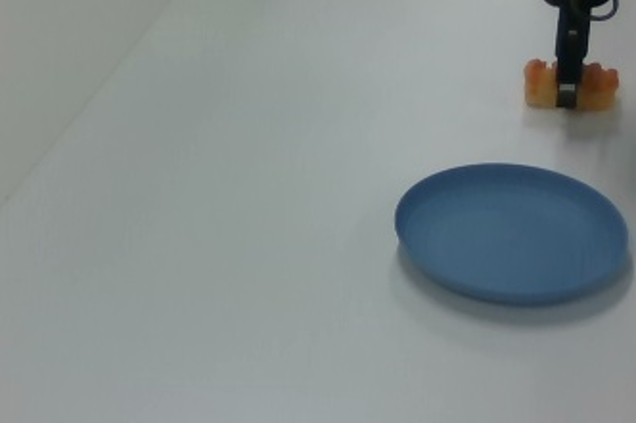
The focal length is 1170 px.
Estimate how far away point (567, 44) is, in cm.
128.2
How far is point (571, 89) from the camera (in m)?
1.33
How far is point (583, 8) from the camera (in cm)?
128.6
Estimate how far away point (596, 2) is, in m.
1.28
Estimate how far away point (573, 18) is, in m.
1.29
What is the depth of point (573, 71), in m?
1.31
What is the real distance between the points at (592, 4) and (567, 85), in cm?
9.4
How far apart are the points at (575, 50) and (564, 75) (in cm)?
3.2
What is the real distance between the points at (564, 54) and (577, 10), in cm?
5.1
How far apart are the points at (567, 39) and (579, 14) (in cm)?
3.5
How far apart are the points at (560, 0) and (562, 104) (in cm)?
12.1
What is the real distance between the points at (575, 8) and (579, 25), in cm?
2.0
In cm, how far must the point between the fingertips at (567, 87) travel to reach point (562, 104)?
5.4
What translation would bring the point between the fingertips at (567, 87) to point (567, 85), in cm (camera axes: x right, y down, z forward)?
-2.1, 0.6, -6.0
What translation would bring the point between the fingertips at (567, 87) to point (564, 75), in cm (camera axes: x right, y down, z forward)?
-3.2, -0.2, -8.2
